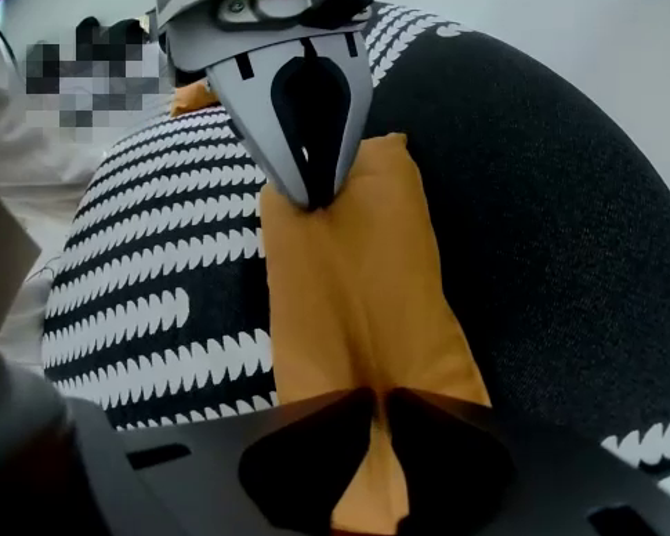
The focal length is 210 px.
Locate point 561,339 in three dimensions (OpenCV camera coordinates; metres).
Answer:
(0.156, 0.047, 0.088)

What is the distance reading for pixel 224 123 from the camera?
405 mm

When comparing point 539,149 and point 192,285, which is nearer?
point 539,149

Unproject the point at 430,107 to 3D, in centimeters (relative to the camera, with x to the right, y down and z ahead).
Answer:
(10.5, -20.0, 20.7)

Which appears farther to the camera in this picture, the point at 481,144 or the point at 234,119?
the point at 481,144

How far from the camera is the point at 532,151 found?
117 millimetres

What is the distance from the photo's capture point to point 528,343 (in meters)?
0.108

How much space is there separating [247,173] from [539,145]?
38.7 cm

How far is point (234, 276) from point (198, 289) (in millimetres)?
46

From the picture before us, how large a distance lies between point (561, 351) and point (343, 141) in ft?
0.703

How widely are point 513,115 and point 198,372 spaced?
0.408 meters

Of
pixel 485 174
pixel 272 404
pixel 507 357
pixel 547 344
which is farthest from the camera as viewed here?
pixel 272 404

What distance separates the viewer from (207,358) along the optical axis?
0.680 ft

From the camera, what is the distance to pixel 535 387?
96 mm

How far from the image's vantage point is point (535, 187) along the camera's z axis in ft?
0.380

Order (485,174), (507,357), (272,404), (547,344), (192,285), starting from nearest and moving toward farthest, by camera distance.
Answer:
(547,344), (507,357), (485,174), (272,404), (192,285)

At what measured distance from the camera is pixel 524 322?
0.114 m

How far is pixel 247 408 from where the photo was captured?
190mm

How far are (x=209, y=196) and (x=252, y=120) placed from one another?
0.256 meters

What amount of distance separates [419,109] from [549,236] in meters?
0.219

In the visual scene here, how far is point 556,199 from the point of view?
0.102 metres

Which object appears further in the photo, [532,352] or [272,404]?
[272,404]

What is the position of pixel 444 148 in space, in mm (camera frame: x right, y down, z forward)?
(110, -132, 191)
